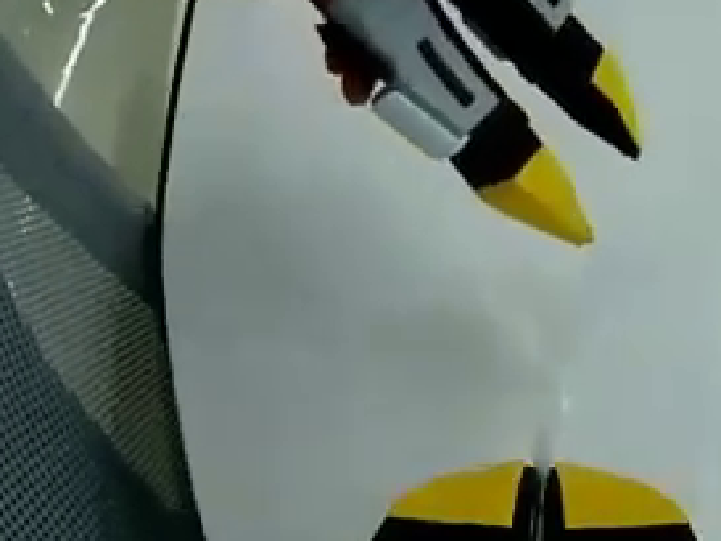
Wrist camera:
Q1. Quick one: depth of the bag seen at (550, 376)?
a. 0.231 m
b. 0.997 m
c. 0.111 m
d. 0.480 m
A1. a

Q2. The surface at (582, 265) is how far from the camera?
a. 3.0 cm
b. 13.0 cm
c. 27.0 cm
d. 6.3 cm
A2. c

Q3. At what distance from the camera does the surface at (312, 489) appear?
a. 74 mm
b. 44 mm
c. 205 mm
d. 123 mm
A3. c

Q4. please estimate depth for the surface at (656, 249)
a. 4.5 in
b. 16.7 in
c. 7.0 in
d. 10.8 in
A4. d

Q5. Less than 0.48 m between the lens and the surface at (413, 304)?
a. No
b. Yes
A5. b

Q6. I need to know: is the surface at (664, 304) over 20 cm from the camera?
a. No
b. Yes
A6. b

